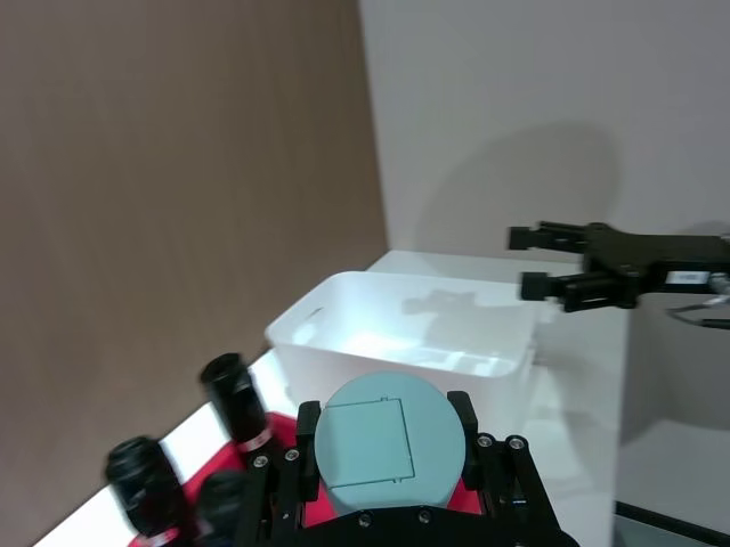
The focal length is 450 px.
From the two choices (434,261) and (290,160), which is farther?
(434,261)

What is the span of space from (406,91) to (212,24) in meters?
0.408

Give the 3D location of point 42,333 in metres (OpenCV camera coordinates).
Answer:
(-0.312, 0.063, 0.429)

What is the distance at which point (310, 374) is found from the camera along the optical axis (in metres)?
0.517

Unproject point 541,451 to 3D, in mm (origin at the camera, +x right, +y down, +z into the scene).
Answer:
(185, 195, 473)

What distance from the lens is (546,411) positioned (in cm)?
52.6

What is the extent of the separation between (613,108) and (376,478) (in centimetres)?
76.4

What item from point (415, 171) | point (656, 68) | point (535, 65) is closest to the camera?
point (656, 68)

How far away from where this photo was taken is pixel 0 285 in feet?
1.301

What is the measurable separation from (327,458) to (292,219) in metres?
0.612

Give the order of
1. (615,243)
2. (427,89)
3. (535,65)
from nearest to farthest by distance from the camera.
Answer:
(615,243) < (535,65) < (427,89)

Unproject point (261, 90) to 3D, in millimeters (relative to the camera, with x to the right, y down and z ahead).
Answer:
(-152, -258, 649)

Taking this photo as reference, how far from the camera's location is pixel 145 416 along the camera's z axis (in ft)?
1.753

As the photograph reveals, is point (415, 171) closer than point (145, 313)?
No

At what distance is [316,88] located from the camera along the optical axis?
29.79 inches

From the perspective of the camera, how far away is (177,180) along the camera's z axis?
544 millimetres

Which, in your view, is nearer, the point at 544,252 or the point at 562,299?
the point at 562,299

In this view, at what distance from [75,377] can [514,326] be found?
51.3 cm

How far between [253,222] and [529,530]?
594 millimetres

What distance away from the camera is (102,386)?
1.591 feet

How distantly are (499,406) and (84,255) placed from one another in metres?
0.442

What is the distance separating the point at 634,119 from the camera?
709 mm

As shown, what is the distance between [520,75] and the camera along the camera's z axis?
0.758m
